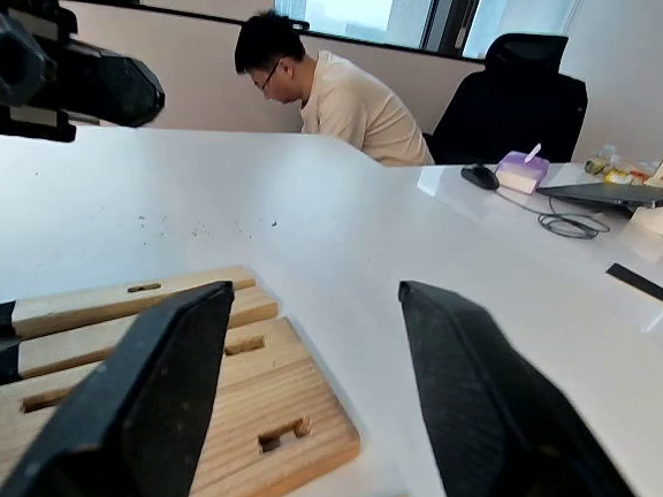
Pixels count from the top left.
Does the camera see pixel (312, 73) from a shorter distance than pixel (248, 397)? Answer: no
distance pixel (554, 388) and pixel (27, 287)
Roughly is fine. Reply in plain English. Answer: It's about 0.43 m.
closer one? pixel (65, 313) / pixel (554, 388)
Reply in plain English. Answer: That would be pixel (554, 388).
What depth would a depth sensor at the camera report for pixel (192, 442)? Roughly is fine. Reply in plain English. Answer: I'd estimate 0.07 m.
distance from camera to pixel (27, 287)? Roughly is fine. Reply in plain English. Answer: About 0.33 m from the camera.
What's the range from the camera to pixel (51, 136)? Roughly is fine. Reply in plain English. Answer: It's about 0.18 m away.
